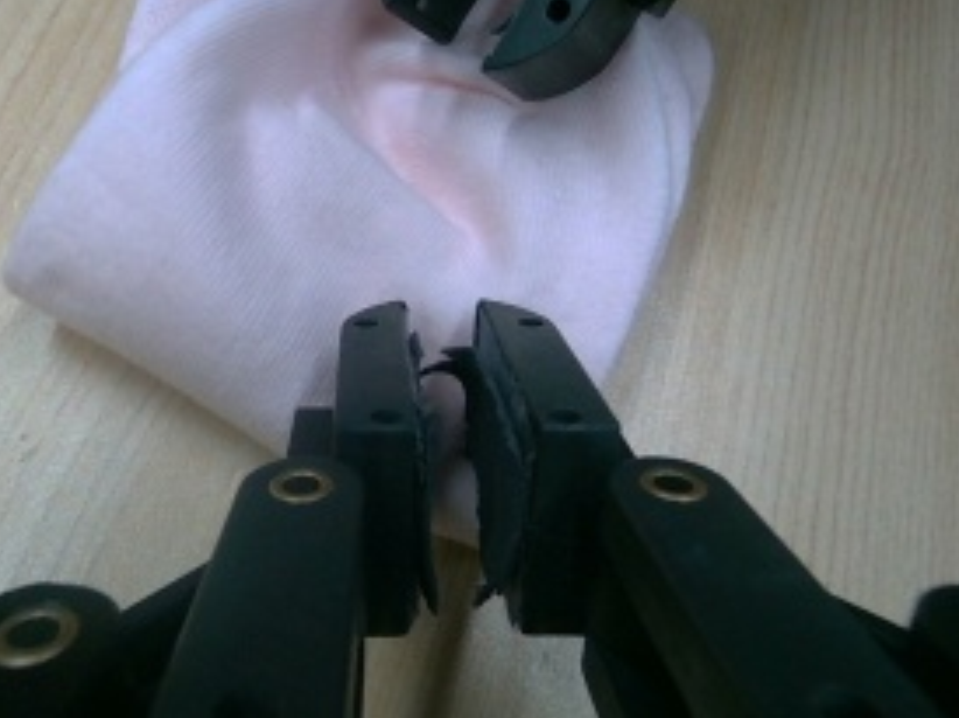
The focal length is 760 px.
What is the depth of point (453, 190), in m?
0.109
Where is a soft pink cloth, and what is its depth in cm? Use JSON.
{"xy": [306, 176], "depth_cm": 10.2}
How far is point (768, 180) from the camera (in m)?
0.137
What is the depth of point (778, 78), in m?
0.146
